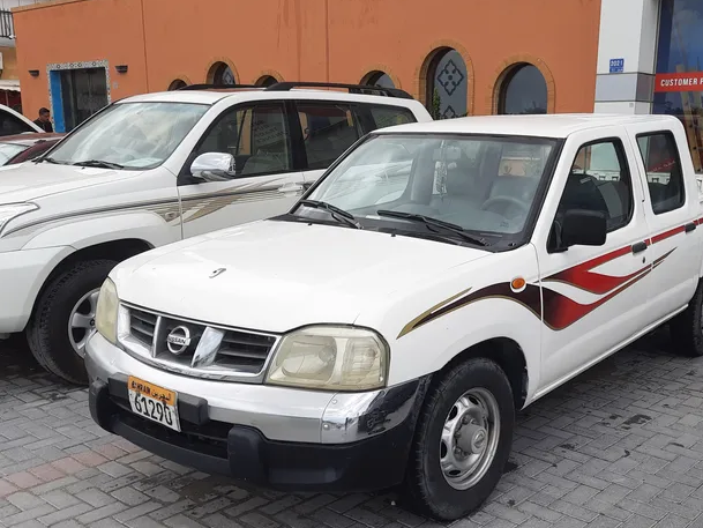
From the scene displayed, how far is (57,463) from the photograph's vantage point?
180 inches

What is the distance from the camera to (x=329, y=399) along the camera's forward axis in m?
3.21

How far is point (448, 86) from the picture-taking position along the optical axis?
1380 cm

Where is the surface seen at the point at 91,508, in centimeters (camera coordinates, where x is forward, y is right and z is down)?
(404, -127, 120)

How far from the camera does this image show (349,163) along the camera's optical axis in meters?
5.21

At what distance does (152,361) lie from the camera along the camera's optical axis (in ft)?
12.0

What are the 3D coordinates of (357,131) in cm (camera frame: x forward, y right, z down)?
(730, 6, -117)

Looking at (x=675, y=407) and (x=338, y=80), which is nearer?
(x=675, y=407)

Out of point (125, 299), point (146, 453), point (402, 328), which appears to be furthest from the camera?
point (146, 453)

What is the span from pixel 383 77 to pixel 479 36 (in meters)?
2.33

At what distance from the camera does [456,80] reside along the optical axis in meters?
13.6

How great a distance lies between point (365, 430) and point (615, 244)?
7.27 ft

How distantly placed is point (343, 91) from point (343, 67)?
26.2 ft

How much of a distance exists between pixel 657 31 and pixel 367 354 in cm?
972

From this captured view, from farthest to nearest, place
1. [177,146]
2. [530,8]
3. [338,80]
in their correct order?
[338,80] > [530,8] > [177,146]

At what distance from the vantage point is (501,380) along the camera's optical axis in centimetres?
382

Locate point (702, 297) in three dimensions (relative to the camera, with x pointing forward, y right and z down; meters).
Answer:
(6.02, 2.70, 0.25)

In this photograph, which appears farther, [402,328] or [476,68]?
[476,68]

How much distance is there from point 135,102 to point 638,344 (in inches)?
185

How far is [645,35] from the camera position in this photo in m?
11.0

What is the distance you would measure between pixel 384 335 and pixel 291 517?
1.19 metres

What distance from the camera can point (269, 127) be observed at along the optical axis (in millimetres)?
6749

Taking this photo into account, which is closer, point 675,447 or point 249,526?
point 249,526
